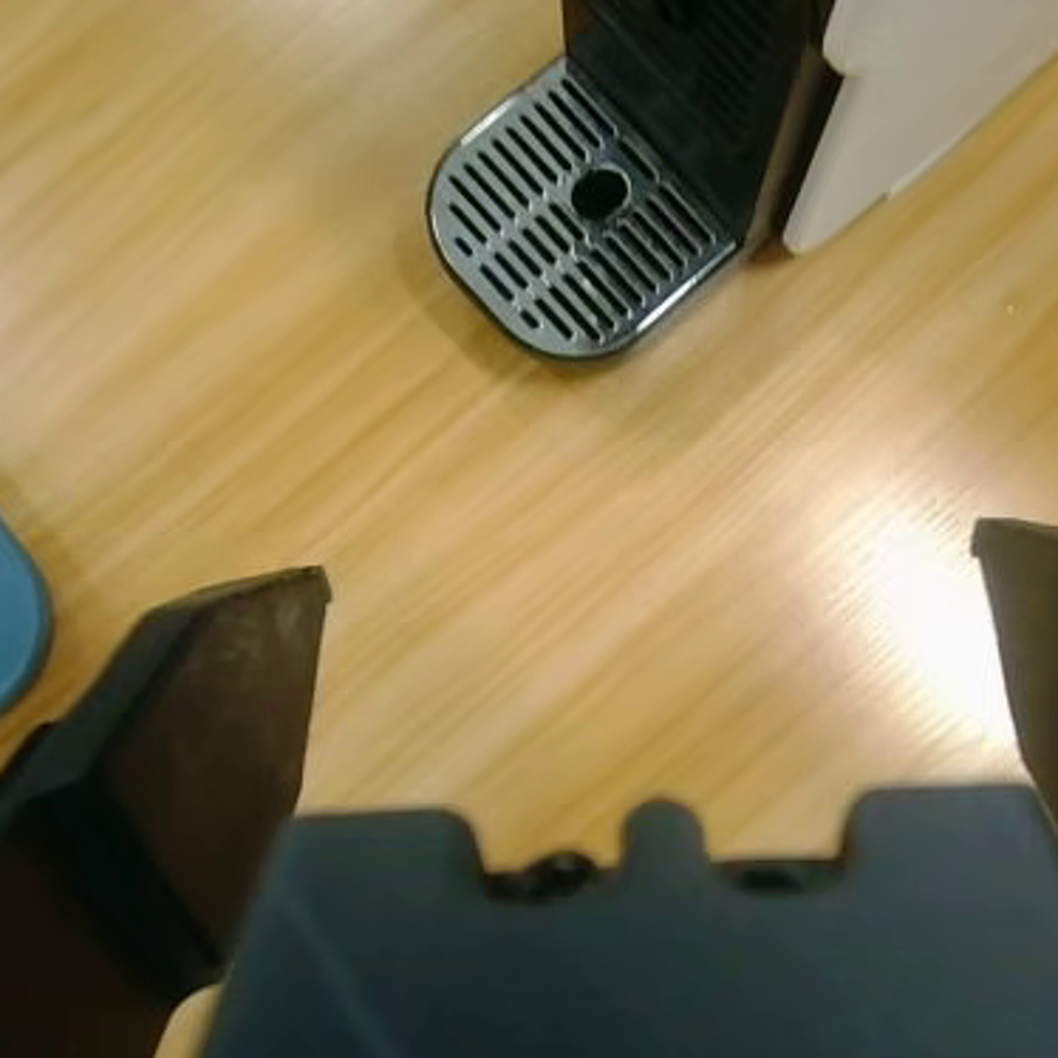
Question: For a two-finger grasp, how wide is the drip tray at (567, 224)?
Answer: About 8 cm, judging by the image.

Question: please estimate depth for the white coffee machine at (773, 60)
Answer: Roughly 20 cm from the viewpoint.

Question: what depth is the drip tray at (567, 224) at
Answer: 27 cm.

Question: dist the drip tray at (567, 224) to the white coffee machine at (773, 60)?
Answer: About 9 cm, straight-line.

